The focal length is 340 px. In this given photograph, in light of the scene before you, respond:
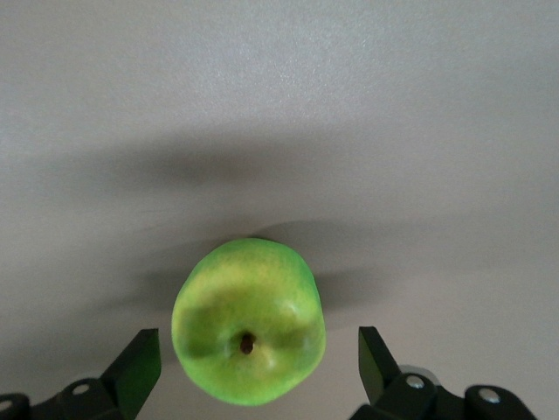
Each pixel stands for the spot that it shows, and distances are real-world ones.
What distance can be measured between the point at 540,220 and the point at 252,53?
0.206m

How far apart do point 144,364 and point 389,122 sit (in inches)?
6.77

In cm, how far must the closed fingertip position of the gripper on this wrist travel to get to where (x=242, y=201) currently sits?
7.7

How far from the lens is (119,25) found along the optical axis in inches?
6.78

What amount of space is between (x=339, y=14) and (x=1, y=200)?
0.216m

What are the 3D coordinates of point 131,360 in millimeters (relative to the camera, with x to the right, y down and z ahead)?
(-55, 54, 122)

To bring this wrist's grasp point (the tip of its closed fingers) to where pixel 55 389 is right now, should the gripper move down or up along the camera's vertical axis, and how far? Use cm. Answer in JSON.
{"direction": "down", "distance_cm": 6.2}

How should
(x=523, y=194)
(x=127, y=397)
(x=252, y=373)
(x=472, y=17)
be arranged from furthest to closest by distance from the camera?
1. (x=523, y=194)
2. (x=472, y=17)
3. (x=252, y=373)
4. (x=127, y=397)

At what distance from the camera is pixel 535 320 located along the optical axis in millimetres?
237

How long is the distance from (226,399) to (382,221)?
13.2 cm

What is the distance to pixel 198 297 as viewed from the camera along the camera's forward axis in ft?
0.531

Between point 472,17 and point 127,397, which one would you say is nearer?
point 127,397

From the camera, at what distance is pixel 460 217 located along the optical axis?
0.696 ft

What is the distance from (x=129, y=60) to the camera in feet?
0.580

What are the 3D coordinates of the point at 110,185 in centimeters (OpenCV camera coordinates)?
(-9.9, -1.5, 19.4)

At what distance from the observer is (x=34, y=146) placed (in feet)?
0.610

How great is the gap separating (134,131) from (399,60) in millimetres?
151

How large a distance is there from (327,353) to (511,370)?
141 mm

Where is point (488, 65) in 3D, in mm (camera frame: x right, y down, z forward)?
(116, -82, 188)

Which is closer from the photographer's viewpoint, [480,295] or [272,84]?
[272,84]

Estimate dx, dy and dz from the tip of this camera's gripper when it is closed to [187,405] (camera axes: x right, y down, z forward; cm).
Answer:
(-5.7, 7.9, 7.6)

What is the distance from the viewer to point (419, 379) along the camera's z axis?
4.08 inches

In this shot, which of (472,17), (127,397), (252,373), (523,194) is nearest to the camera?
(127,397)

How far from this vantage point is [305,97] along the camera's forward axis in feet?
0.614

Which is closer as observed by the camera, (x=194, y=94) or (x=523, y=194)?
(x=194, y=94)

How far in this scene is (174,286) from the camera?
0.702 feet

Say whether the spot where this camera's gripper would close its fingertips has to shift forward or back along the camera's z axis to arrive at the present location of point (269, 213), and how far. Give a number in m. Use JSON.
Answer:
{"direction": "forward", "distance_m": 0.041}
